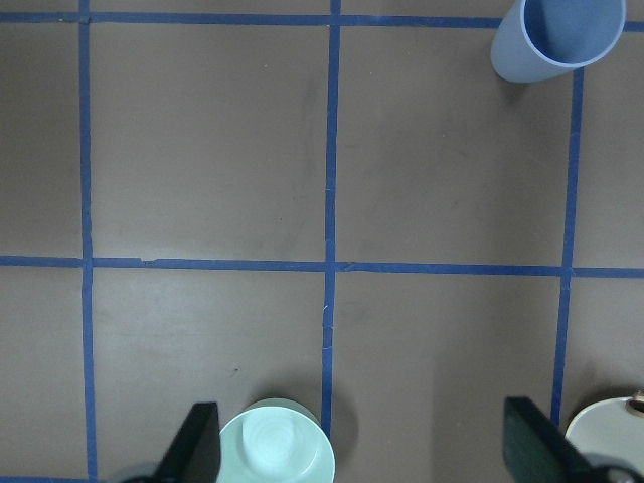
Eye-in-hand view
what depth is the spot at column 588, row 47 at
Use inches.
Its depth is about 14.9 in.
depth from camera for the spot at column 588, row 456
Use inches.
19.0 in, roughly.
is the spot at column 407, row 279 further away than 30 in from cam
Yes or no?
No.
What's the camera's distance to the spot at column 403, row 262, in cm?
Roughly 46.8 cm.
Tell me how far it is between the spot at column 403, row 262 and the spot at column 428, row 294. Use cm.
My estimate is 4.2 cm.
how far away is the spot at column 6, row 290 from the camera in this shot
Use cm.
47.4 cm.
